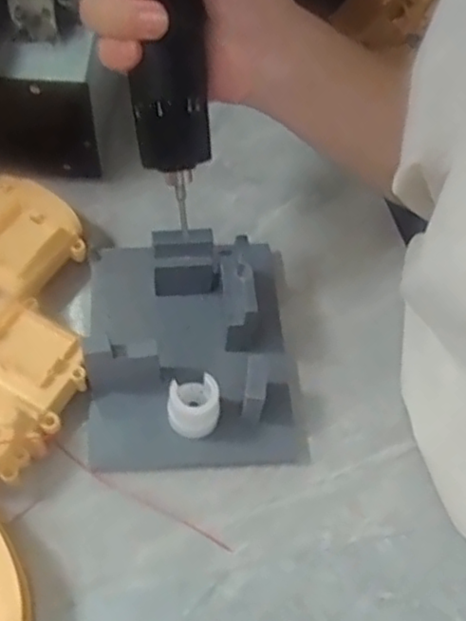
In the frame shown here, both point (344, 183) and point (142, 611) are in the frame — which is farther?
point (344, 183)

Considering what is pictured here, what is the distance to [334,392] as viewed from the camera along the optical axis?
0.376m

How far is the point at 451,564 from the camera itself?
12.89 inches

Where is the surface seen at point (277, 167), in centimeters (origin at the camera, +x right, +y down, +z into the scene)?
(3.0, -9.6, 46.1)

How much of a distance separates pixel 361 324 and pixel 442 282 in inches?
4.02

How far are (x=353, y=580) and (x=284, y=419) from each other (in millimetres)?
86

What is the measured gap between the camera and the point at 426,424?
14.12 inches

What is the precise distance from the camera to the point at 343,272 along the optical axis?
0.417m

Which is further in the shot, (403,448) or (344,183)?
(344,183)

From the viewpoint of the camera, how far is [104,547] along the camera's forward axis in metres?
0.321

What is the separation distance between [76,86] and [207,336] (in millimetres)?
158

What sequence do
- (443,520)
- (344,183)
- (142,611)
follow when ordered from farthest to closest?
(344,183)
(443,520)
(142,611)

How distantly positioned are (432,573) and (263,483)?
0.091 metres

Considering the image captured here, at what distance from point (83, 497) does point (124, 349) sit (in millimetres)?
78

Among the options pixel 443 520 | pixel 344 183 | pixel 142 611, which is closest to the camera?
pixel 142 611

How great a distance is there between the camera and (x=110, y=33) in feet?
0.954

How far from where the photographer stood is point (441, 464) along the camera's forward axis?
0.343 m

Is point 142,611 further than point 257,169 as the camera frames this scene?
No

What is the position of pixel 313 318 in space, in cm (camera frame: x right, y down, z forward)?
(4.7, 0.5, 39.6)

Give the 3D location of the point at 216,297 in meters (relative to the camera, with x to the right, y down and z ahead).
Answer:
(-0.010, -0.007, 0.391)

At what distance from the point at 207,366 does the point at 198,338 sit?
18 mm

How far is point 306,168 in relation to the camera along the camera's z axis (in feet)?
1.515

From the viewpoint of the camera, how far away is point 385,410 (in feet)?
1.222
